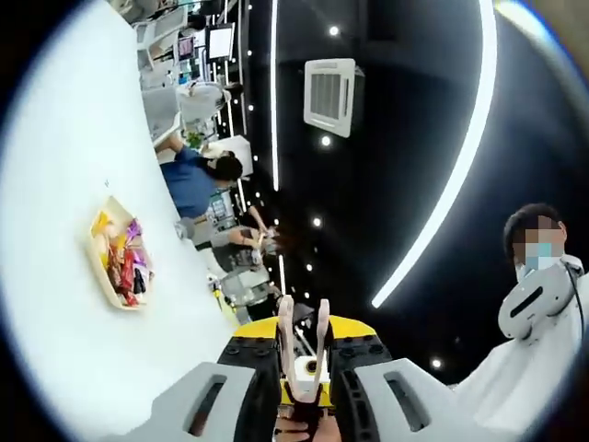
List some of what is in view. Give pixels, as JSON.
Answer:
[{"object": "white table", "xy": [74, 304]}, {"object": "shallow tray", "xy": [118, 250]}]

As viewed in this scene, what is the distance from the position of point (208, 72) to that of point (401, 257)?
23.528 ft

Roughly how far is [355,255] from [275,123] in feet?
9.808

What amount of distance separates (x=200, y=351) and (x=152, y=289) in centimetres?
24.8

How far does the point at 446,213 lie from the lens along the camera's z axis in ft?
4.463

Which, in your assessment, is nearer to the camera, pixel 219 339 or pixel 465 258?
pixel 219 339

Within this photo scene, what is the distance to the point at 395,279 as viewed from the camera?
7.211 ft

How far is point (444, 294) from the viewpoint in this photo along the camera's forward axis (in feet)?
6.137

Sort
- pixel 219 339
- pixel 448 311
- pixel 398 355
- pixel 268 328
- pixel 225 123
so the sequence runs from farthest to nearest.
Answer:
pixel 225 123
pixel 398 355
pixel 448 311
pixel 219 339
pixel 268 328

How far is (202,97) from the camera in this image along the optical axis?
1495 millimetres

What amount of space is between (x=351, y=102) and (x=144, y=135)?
196.3cm

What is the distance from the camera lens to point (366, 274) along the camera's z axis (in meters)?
3.122

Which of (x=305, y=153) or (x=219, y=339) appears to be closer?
(x=219, y=339)

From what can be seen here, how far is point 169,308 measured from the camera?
393 millimetres

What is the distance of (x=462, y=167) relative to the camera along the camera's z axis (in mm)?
1079

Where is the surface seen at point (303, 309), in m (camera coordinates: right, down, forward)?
(0.040, 0.963, 2.112)

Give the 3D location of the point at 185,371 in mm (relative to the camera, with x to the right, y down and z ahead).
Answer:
(-249, 316, 281)

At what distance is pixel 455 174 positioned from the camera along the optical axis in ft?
3.832
